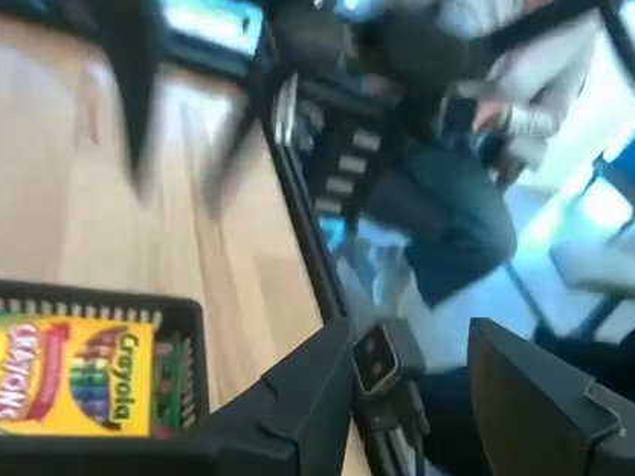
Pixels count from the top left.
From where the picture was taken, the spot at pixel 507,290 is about 2.108 m away.
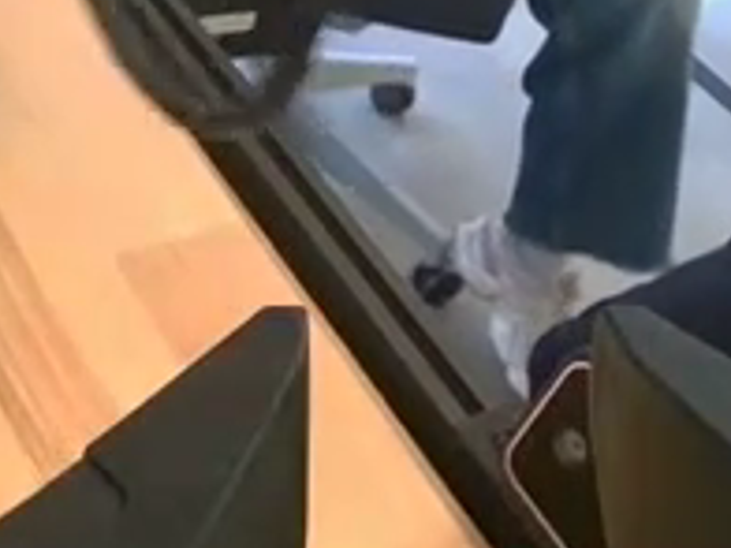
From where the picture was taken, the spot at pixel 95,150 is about 0.361 m away.
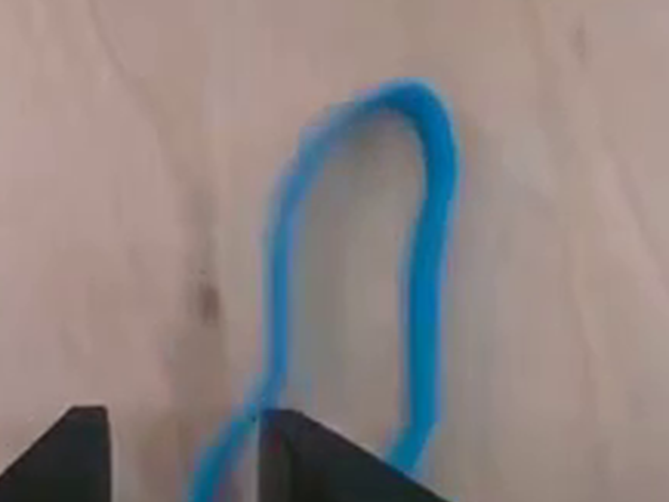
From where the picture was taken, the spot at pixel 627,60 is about 0.149 m away.
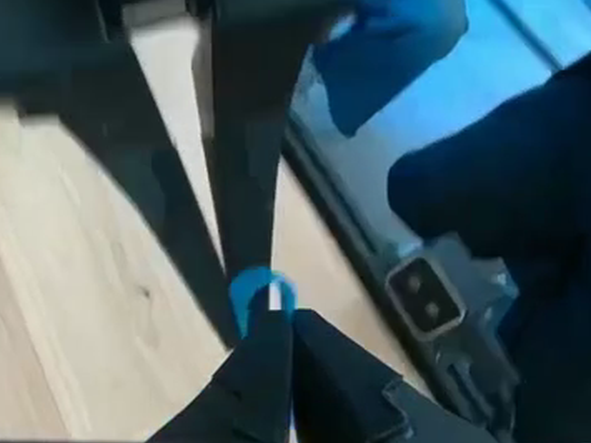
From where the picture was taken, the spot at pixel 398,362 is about 0.325 m away.
